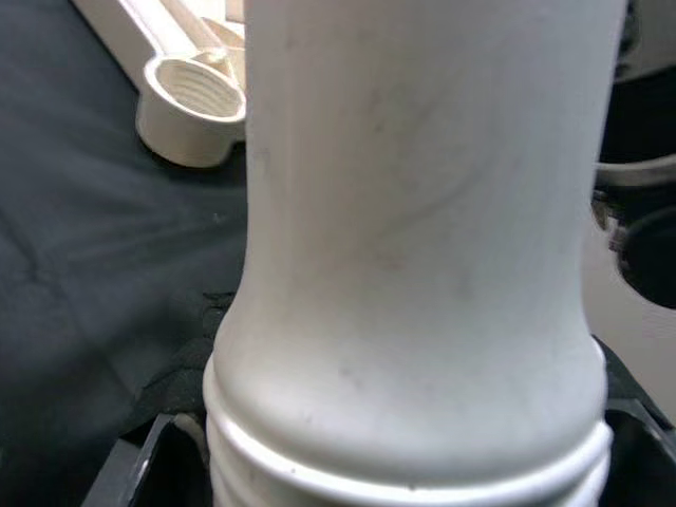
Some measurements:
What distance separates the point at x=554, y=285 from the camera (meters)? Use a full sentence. In this image, the depth of the point at x=554, y=285 is roughly 0.055 metres.
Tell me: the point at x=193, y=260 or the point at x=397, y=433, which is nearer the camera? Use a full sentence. Between the point at x=397, y=433 and the point at x=193, y=260, the nearer to the camera turns out to be the point at x=397, y=433.
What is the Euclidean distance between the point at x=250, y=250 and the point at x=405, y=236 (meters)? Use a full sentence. Measured in 3D, the distance from the point at x=250, y=250 to the point at x=405, y=236 is 0.023 metres.
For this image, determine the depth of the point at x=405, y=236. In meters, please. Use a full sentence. Judging by eye, the point at x=405, y=236 is 0.050 metres from the camera.
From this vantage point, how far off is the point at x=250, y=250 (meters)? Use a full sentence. In camera coordinates, the point at x=250, y=250 has a depth of 0.061 metres.
